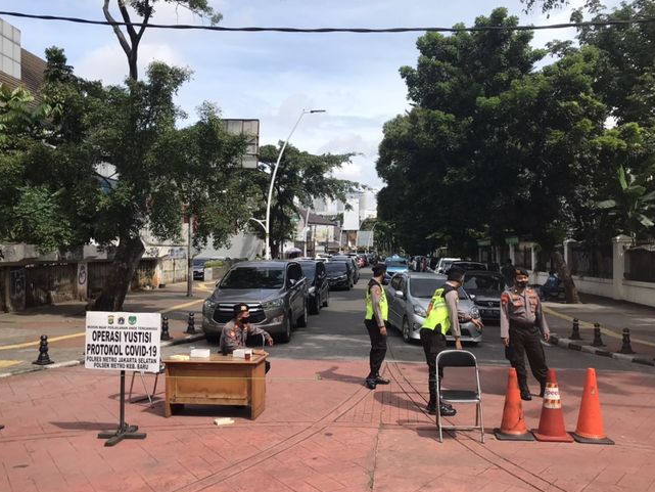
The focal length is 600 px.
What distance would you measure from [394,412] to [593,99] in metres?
18.2

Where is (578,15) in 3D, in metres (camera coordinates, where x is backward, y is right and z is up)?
(-32.08, 13.37, 12.23)

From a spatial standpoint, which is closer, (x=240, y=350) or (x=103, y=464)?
(x=103, y=464)

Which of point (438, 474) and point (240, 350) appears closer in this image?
point (438, 474)

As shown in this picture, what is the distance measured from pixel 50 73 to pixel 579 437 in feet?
61.5

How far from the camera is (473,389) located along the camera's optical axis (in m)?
8.89

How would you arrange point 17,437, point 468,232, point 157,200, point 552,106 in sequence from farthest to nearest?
point 468,232 > point 552,106 > point 157,200 > point 17,437

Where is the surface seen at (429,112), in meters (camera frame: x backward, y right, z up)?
(-25.20, 4.27, 5.59)

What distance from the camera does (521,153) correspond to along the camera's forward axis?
72.6ft

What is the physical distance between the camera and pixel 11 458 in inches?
228

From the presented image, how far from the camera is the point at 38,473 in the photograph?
17.7 feet

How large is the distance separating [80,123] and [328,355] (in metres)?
11.3

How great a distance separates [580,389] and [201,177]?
1193 centimetres

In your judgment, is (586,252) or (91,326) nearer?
(91,326)

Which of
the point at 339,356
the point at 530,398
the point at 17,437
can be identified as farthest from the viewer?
the point at 339,356

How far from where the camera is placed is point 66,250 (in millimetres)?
17225

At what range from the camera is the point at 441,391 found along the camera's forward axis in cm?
668

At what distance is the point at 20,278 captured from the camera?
63.3ft

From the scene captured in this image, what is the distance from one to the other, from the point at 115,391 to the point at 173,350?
4.13 metres

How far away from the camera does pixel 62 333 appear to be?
1467cm

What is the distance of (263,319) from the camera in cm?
1294

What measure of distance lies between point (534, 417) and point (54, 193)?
1419cm

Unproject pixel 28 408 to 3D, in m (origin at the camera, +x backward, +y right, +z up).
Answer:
(-7.75, -3.85, -2.09)
